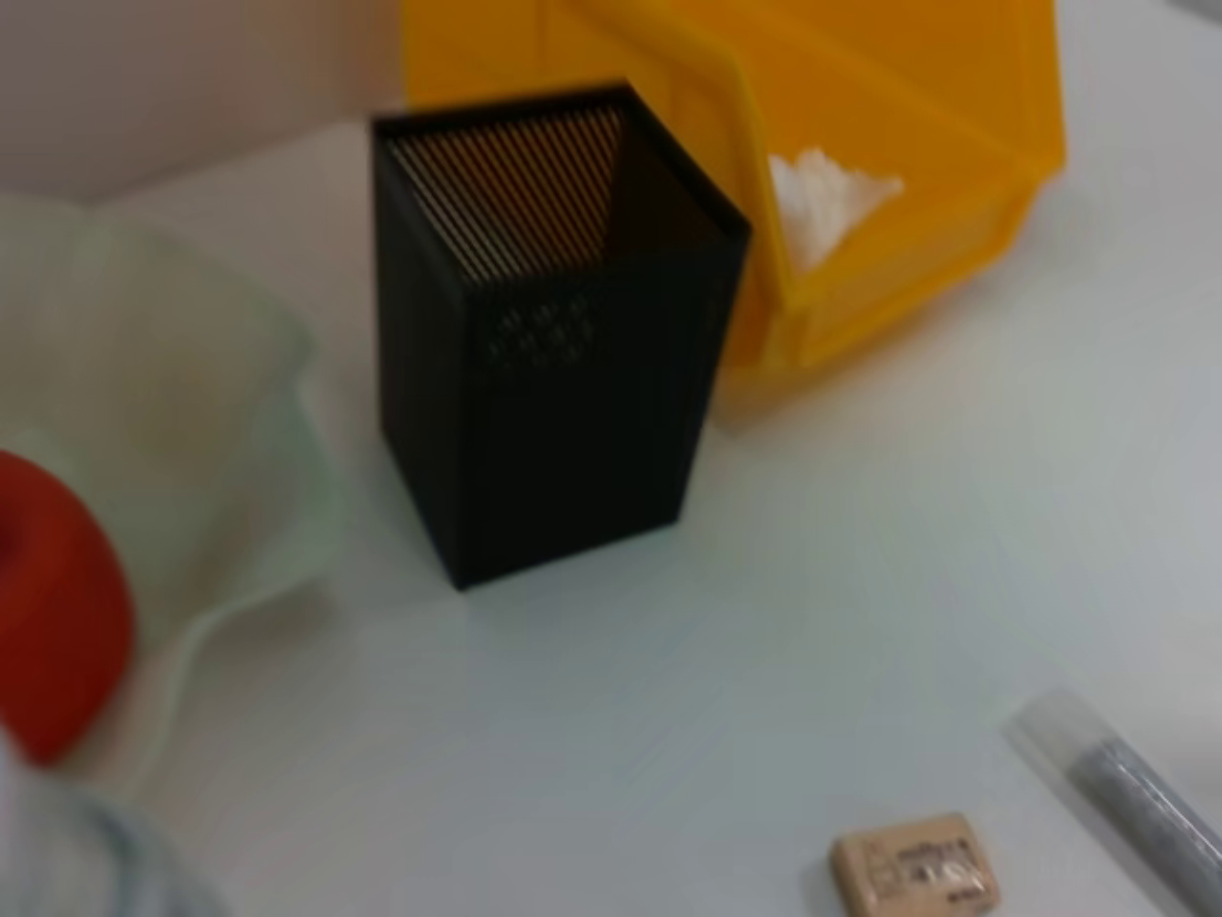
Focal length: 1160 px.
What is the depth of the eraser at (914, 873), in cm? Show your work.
Actual size ≈ 3.5 cm
Edges: (837, 889), (987, 860)
Size in the image = √((987 − 837)² + (889 − 860)²) = 153 px
Depth = focal length × actual size / size in the image = 1160 × 3.5 / 153 = 26.5 cm
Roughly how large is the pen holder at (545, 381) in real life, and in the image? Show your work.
Actual size ≈ 12.6 cm
Edges: (556, 92), (572, 554)
Size in the image = √((572 − 556)² + (554 − 92)²) = 462 px
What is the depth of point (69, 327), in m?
0.33
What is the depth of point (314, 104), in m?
0.47
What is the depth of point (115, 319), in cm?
33.0
